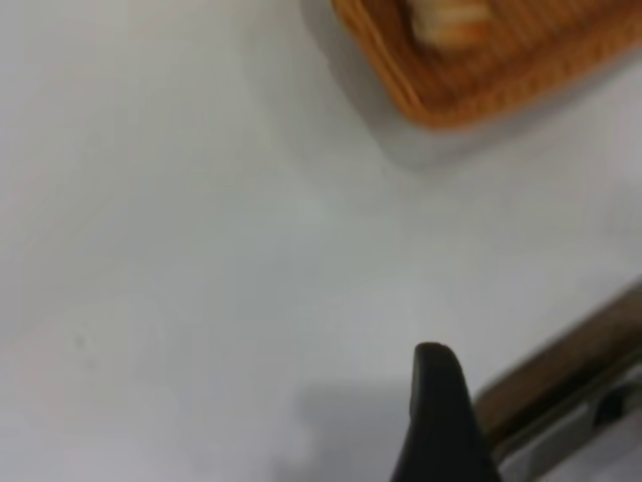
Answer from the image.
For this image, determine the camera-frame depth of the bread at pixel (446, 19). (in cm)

44

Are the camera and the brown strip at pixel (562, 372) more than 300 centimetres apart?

no

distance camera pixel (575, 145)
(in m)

0.48

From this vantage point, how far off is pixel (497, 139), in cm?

49

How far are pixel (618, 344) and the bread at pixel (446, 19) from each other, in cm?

108

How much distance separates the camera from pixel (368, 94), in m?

0.50

